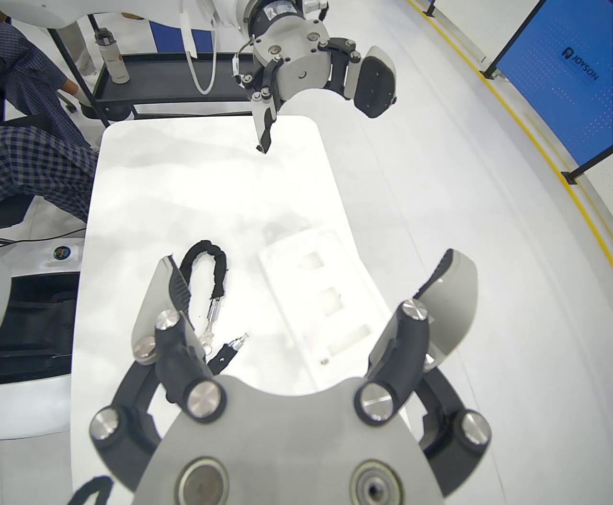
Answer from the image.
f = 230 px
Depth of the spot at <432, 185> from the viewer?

1529 mm.

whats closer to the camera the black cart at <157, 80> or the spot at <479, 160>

The black cart at <157, 80>.

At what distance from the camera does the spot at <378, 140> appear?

1630 mm.

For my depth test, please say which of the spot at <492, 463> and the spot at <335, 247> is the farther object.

The spot at <492, 463>.

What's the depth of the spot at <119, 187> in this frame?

529 mm.

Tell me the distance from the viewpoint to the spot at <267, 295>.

485 mm.

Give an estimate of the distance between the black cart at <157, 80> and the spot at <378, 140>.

1373 mm.

